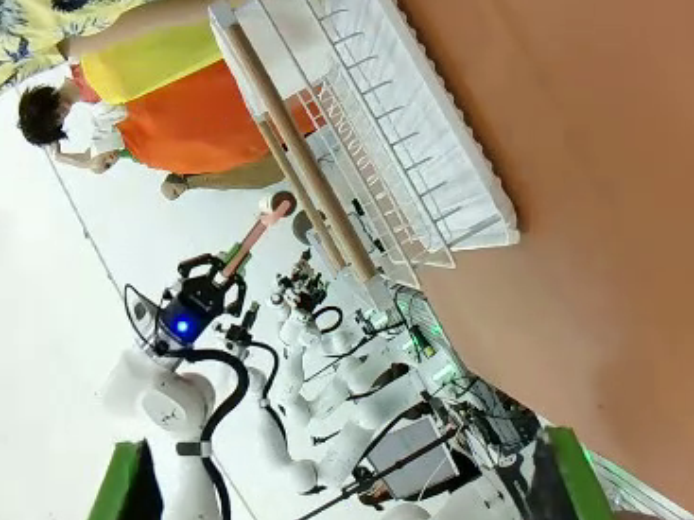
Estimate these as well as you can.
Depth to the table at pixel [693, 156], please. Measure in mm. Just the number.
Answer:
296
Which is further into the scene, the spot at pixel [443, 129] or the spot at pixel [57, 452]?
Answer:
spot at pixel [57, 452]
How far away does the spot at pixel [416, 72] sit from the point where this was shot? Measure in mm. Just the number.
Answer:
552
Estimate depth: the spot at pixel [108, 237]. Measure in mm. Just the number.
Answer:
4142
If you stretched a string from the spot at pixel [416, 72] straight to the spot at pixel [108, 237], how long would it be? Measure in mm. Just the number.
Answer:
3914
